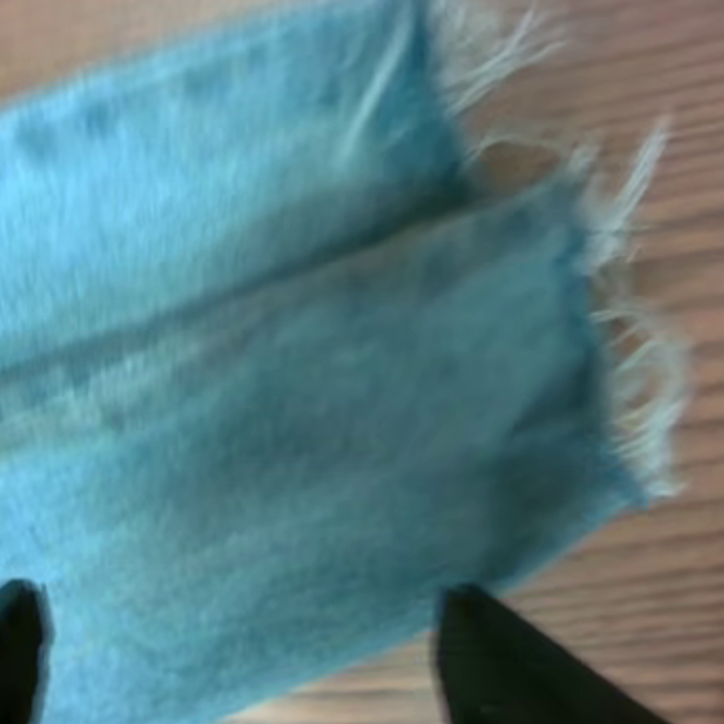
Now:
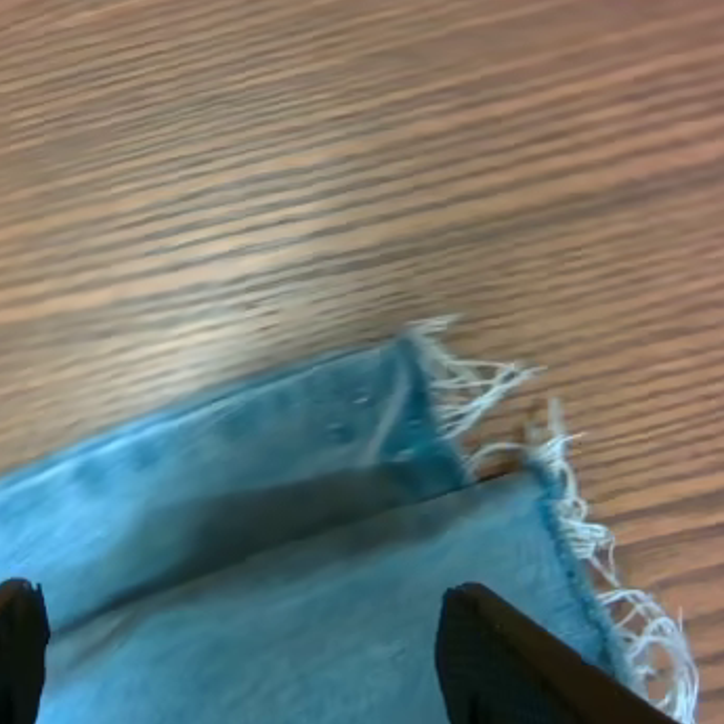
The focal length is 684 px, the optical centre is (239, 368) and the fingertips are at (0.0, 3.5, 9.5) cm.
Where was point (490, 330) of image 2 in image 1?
out of view
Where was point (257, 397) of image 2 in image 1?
[229, 54]
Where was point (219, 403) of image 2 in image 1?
[186, 58]
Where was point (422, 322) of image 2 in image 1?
out of view
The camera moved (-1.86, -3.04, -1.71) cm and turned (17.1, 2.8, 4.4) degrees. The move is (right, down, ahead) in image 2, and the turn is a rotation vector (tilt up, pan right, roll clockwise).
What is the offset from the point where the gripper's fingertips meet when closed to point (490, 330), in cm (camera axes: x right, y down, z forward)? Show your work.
Match in image 1: out of view, so can't triangulate
Depth ≈ 18.2 cm
Right of the camera = (x − centre x) × depth / focal length = (490 − 239) × 18.2 / 684 = 6.7 cm
Down from the camera = (y − centre y) × depth / focal length = (330 − 368) × 18.2 / 684 = -1.0 cm
From the fingertips = (right, down, depth) − fingertips = (6.7, -1.0, 18.2) − (0.0, 3.5, 9.5) = (6.7, -4.5, 8.7) cm
Would closing now pinch that exact spot? no
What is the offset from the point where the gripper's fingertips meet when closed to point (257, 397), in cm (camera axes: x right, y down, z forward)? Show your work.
Match in image 1: (229, 54)
Lens distortion: small
Without the rotation = (229, 54) rotated by (-17.1, -2.8, -4.4) degrees = (183, 279)
Disparity in y = 279 − 397 = -118 px
Pixels from centre = 279 − 368 = -89 px
Depth = (focal length × move down − pixels from centre × move ahead) / disparity = (684 × (-3.04) − (-89) × (-1.71)) / (-118) = (-2079.36 − 152.19) / (-118) = -2231.55 / (-118) = 18.9 cm
Right of the camera = (x − centre x) × depth / focal length = (257 − 239) × 18.9 / 684 = 0.5 cm
Down from the camera = (y − centre y) × depth / focal length = (397 − 368) × 18.9 / 684 = 0.8 cm
From the fingertips = (right, down, depth) − fingertips = (0.5, 0.8, 18.9) − (0.0, 3.5, 9.5) = (0.5, -2.7, 9.4) cm
Would closing now pinch that exact spot? no
